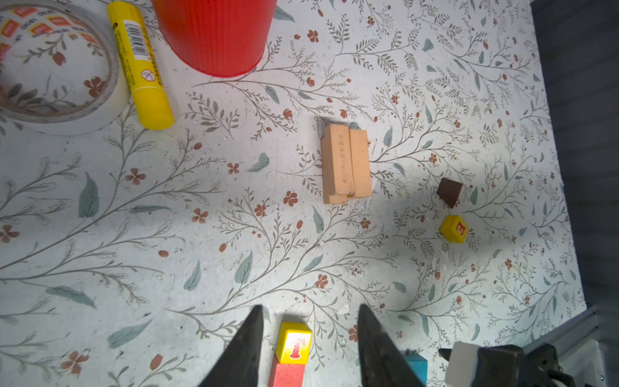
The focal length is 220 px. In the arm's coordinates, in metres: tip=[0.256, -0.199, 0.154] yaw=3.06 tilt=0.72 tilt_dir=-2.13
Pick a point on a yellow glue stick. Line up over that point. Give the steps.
Yellow glue stick: at (145, 82)
Where the gripper would land: (256, 268)
Offset right in the picture: about -0.102 m
Offset up in the picture: about 0.152 m
Picture right, in the arm's axes = (cos(yaw), sin(yaw)) = (cos(3.06), sin(3.06)) = (-0.997, 0.082)
Picture up, in the arm's axes = (-sin(yaw), cos(yaw)) = (-0.082, -0.997)
Move = offset right * picture right + offset up * picture up = -0.102 * (-0.997, 0.082) + 0.152 * (-0.082, -0.997) = (0.089, -0.160) m
Goal = tip + move = (0.256, -0.199) + (0.089, -0.160) = (0.345, -0.359) m
Length of the move = sqrt(0.089^2 + (-0.160)^2) = 0.183 m
Lined up already (within 0.02 m)? 0.183 >= 0.02, so no
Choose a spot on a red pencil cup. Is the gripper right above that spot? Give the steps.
Red pencil cup: at (216, 33)
Where the gripper would land: (256, 268)
Offset right in the picture: about -0.048 m
Offset up in the picture: about 0.188 m
Picture right, in the arm's axes = (cos(yaw), sin(yaw)) = (cos(3.06), sin(3.06)) = (-0.997, 0.082)
Picture up, in the arm's axes = (-sin(yaw), cos(yaw)) = (-0.082, -0.997)
Move = offset right * picture right + offset up * picture up = -0.048 * (-0.997, 0.082) + 0.188 * (-0.082, -0.997) = (0.032, -0.191) m
Goal = tip + move = (0.256, -0.199) + (0.032, -0.191) = (0.288, -0.390) m
Length of the move = sqrt(0.032^2 + (-0.191)^2) = 0.194 m
Lined up (within 0.02 m)? 0.194 >= 0.02, so no
